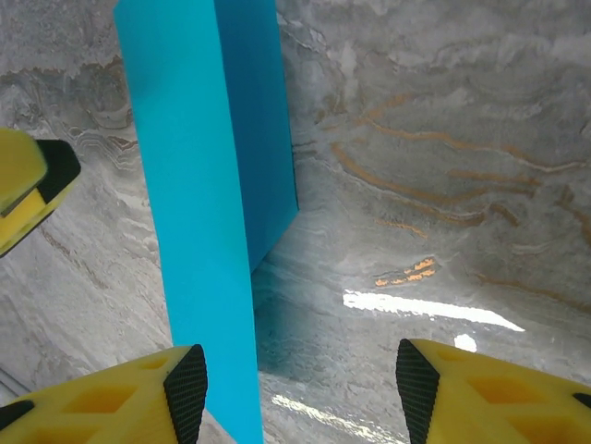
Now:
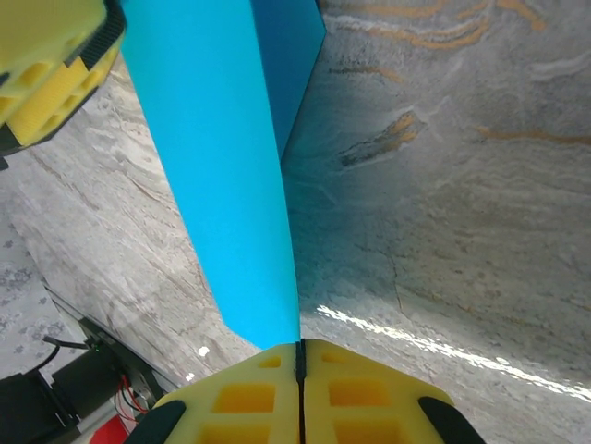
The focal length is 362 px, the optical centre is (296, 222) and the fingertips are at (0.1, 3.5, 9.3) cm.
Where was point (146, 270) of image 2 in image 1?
[148, 351]
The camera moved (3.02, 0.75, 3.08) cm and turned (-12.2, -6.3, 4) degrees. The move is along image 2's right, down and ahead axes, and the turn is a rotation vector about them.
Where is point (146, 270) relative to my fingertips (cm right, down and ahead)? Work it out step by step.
Same point in image 1: (148, 351)
Lens distortion: small
Without the rotation = (148, 351) rotated by (12.2, 6.3, -4) degrees = (205, 274)
Parallax in x = 205 - 146 = 59 px
Pixels from centre = 205 - 296 = -91 px
Depth = (focal length · move right - pixels from centre · move ahead) / parallax = (362 · 3.02 - (-91) · 3.08) / 59 = (1093.24 - (-280.28)) / 59 = 1373.52 / 59 = 23.3 cm
Right of the camera = (x - centre x) · depth / focal length = (146 - 296) · 23.3 / 362 = -9.7 cm
Down from the camera = (y - centre y) · depth / focal length = (270 - 222) · 23.3 / 362 = 3.1 cm
From the fingertips = (right, down, depth) - fingertips = (-9.7, 3.1, 23.3) - (0.1, 3.5, 9.3) = (-9.8, -0.4, 14.0) cm
Between the fingers? no
